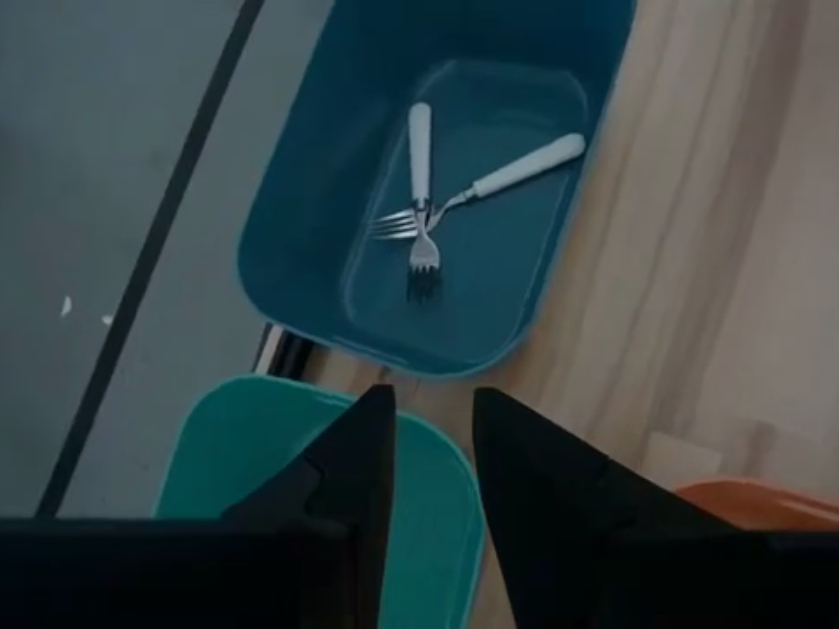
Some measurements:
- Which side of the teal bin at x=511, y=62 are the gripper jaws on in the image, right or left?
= left
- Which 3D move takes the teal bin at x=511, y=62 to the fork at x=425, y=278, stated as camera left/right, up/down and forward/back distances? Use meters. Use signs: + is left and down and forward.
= 0.067, 0.168, -0.007
